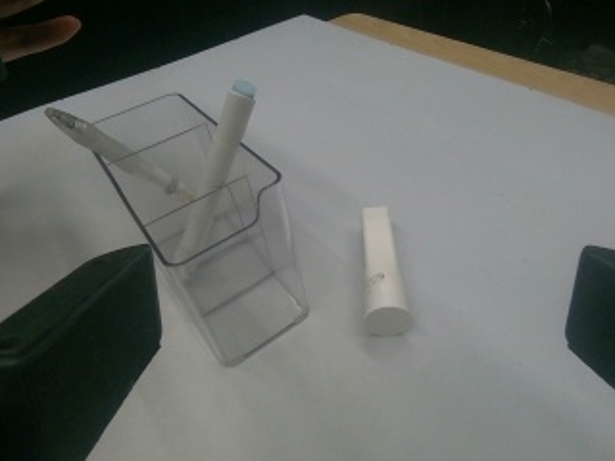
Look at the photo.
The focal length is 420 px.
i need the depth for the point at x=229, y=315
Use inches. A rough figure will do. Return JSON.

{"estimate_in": 8}

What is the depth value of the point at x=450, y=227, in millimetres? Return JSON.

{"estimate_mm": 289}

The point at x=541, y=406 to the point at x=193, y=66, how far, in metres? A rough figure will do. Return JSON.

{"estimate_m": 0.54}

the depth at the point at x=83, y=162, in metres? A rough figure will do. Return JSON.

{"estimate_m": 0.41}

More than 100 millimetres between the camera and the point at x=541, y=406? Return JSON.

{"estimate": true}

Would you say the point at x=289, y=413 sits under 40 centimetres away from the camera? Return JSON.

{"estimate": true}

